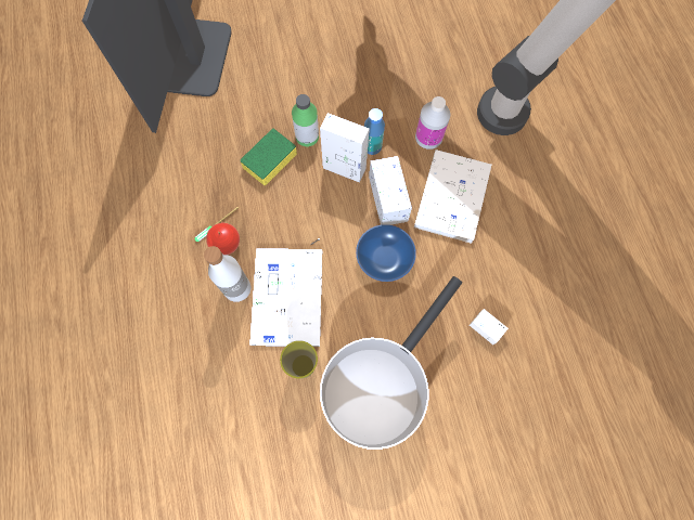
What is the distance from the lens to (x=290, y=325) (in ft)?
3.689

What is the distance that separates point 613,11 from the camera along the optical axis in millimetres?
1399

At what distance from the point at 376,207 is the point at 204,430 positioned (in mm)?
597

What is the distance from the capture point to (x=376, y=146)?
123.2 cm

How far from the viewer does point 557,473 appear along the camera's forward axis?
1049 millimetres

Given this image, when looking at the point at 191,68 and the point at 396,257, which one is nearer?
the point at 396,257

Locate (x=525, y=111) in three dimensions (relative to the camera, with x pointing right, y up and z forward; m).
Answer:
(0.420, 0.351, 1.264)

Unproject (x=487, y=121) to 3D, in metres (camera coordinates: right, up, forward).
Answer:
(0.330, 0.325, 1.260)

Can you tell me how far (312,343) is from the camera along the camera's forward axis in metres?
1.113

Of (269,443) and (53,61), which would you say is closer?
(269,443)

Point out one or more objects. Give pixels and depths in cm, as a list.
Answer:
- bottle [305,121]: 117.2 cm
- box [488,326]: 110.3 cm

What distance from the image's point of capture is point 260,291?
1147 mm

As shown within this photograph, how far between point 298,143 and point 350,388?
0.581m

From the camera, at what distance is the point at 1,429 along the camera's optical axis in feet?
3.505

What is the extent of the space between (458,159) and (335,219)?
1.038 ft

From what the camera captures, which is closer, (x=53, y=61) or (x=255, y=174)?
(x=255, y=174)

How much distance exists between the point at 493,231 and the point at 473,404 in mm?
385

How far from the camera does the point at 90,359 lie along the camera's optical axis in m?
1.112
